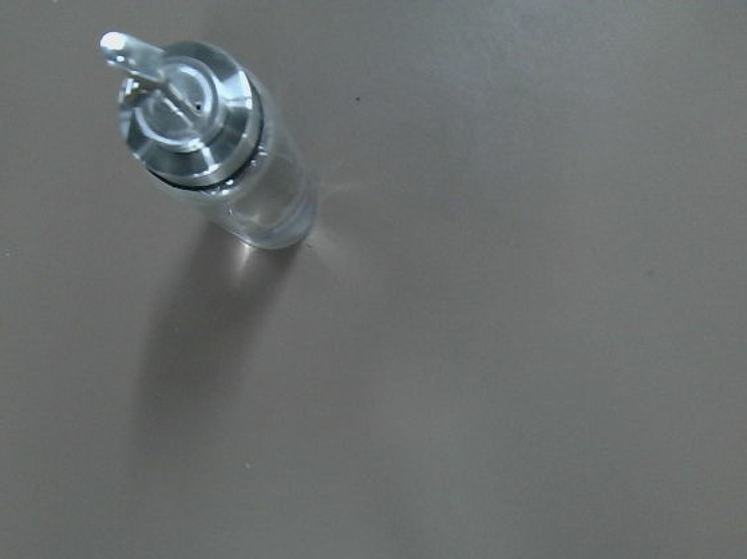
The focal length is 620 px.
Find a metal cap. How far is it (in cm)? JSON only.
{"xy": [189, 100], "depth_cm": 21.3}
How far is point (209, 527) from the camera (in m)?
0.38
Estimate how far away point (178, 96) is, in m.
0.21
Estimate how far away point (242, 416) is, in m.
0.38
